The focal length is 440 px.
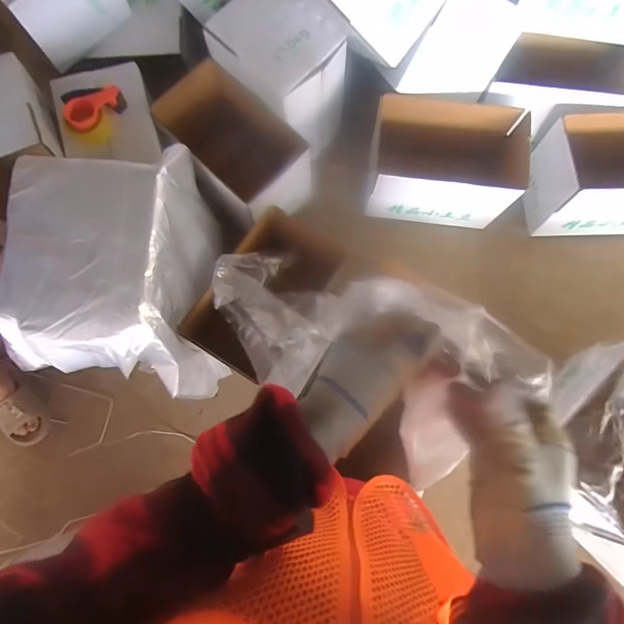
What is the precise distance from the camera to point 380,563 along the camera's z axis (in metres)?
0.396

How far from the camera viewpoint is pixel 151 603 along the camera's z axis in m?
0.295

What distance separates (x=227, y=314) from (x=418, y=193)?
2.191 ft

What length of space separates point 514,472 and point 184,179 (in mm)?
951

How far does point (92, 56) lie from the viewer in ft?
4.392

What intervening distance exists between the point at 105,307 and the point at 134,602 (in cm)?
64.1

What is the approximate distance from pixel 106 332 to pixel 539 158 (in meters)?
1.252

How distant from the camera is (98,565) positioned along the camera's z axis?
28.5cm

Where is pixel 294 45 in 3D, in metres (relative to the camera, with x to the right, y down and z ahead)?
(-0.044, -0.677, 1.111)

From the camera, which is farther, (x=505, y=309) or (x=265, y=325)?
(x=505, y=309)

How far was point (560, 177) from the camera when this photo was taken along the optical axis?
4.027ft

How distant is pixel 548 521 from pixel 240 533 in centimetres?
18.9

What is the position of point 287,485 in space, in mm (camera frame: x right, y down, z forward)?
(-16, 112, 282)

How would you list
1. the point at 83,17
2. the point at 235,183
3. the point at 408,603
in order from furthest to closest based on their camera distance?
the point at 235,183 → the point at 83,17 → the point at 408,603

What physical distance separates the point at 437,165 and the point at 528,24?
0.436m

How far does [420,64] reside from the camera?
1129 mm

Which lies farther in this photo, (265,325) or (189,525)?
(265,325)

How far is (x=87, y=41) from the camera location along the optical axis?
129.1 cm

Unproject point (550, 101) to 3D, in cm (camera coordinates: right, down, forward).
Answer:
(65.4, -57.7, 119.7)

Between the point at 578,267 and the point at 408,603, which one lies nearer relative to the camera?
the point at 408,603

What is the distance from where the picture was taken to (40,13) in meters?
1.170

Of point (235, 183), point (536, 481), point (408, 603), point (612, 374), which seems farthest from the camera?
point (235, 183)

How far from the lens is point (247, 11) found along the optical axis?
1.166 metres
